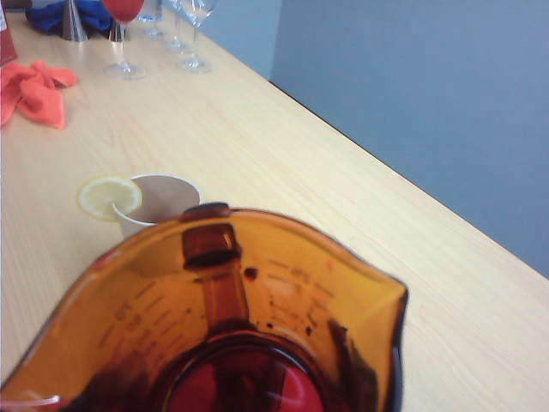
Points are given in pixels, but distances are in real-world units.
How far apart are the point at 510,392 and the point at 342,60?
1.933 meters

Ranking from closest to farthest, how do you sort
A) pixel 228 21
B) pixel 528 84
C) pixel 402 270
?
pixel 402 270
pixel 528 84
pixel 228 21

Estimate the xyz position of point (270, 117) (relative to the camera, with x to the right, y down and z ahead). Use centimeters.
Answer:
(-1.6, -16.2, 72.2)

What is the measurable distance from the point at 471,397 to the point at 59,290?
393mm

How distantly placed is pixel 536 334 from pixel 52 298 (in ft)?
1.646

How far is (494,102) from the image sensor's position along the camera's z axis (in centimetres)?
143.6

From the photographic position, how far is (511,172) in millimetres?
1439

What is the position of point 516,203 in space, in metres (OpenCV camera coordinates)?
(0.877, -0.003, 1.448)

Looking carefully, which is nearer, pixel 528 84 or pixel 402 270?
pixel 402 270

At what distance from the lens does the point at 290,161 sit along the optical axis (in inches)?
24.20

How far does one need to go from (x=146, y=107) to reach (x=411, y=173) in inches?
56.86

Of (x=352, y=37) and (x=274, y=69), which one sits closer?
(x=352, y=37)

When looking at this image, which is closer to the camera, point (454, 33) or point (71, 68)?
point (71, 68)

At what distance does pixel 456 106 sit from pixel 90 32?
1324 mm

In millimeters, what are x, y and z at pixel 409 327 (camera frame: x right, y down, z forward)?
(136, 128, 409)

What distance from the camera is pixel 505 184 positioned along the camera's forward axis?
1.467m

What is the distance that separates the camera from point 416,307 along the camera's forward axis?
43.1 centimetres

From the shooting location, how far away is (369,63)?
190.5 centimetres

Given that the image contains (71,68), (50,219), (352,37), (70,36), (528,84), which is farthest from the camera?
(352,37)

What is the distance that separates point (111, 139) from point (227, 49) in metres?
1.983

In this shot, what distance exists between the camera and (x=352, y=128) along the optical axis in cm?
211.8

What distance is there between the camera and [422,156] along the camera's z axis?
1757 millimetres

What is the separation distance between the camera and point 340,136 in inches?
28.22
